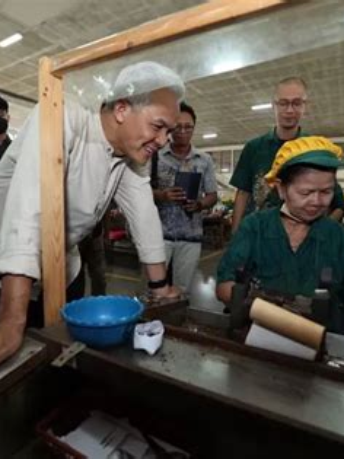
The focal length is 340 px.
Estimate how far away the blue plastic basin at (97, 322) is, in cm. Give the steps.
Opposite edges: (62, 316), (144, 310)
Physical size ~ 22.2 cm
Size in the image = sqrt((144 - 62)**2 + (316 - 310)**2) = 82 px
Distance from the camera = focal length * physical size / size in the image = 340 * 22.2 / 82 = 92.0 cm
